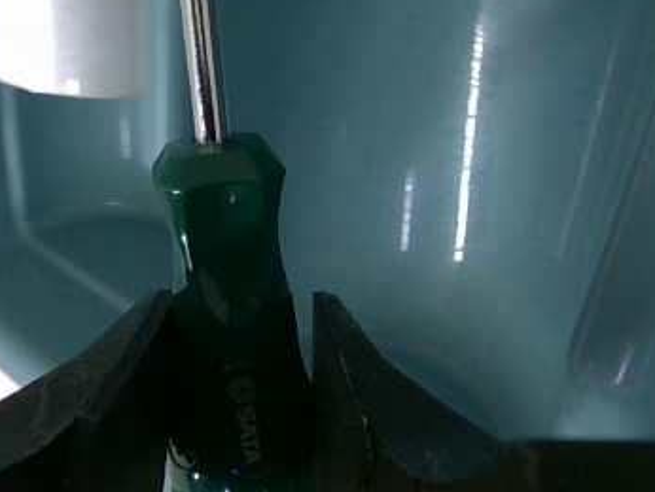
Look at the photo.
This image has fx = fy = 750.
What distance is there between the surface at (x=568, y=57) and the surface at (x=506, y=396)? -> Roughly 9.9 cm in a straight line.
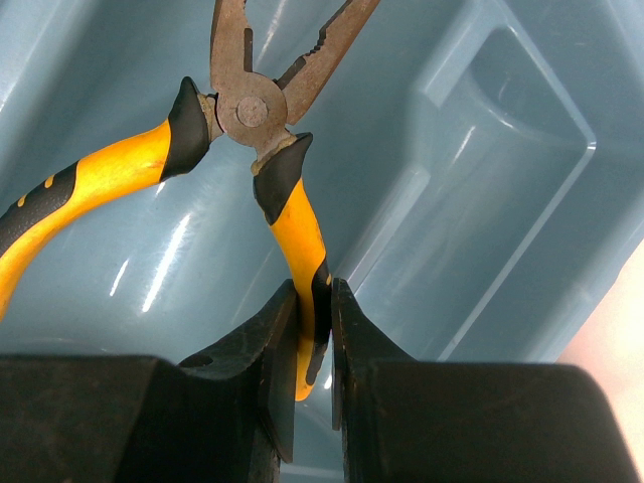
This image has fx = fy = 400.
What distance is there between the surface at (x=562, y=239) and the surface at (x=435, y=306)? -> Roughly 8.3 cm in a straight line.
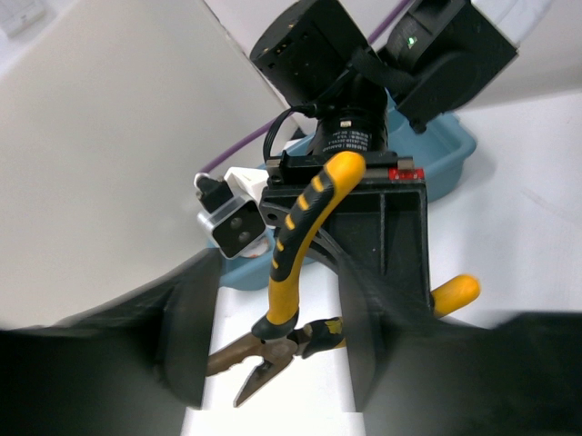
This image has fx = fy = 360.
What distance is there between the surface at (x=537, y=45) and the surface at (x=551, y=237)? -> Roughly 36.0 cm in a straight line.
